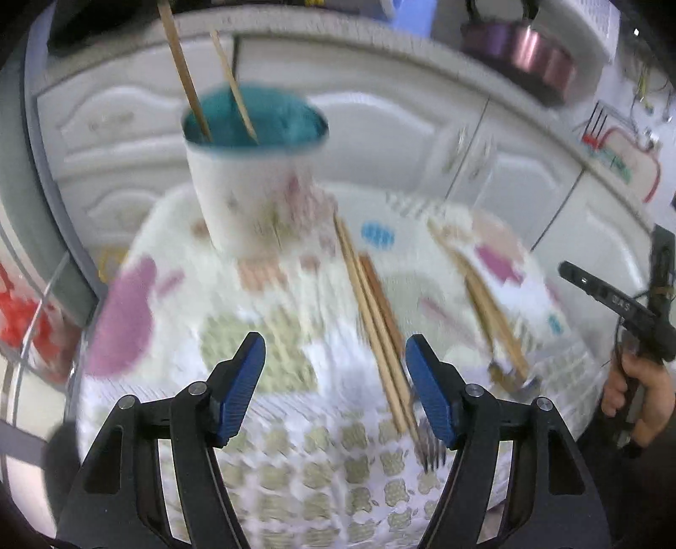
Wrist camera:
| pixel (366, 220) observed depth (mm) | 313 |
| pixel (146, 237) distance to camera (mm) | 227 |
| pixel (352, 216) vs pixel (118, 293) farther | pixel (352, 216) |
